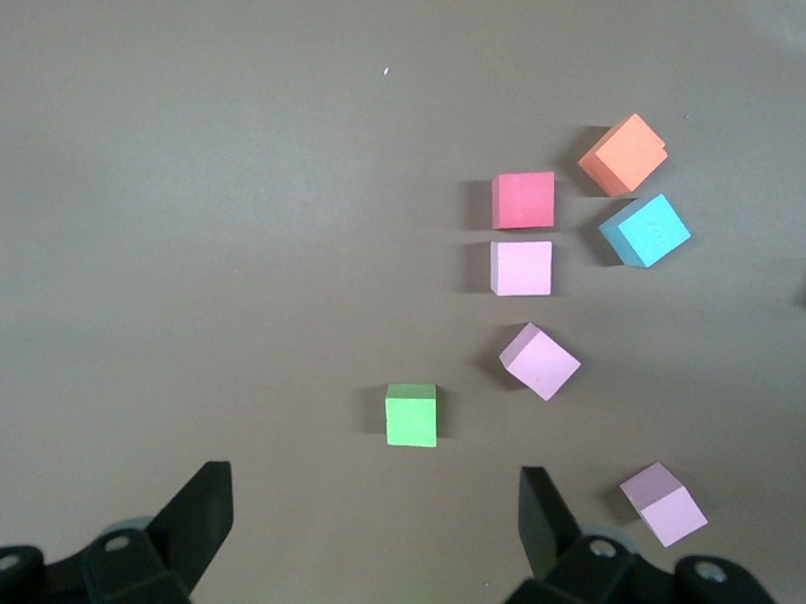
Operator: The pink block @ x=535, y=359 is the target. Which way does the green cube @ x=409, y=402 have to move in the image to reach it, right or left?
A. left B. right
Robot: B.
Operator: What horizontal direction, left or right, takes the green cube @ x=409, y=402 to the light blue block @ x=647, y=229 in this picture?
A. left B. right
Robot: B.
Operator: Is the measured width of the pink block @ x=535, y=359 below 20 centimetres?
A. Yes B. No
Robot: A.
Operator: Could you check if the green cube @ x=409, y=402 is to the left or right of the orange block @ x=627, y=154 in this image?
A. left B. right
Robot: A.
Operator: Is the green cube @ x=409, y=402 too wide for the robot's fingers, which open to 3 centimetres?
A. No B. Yes
Robot: B.
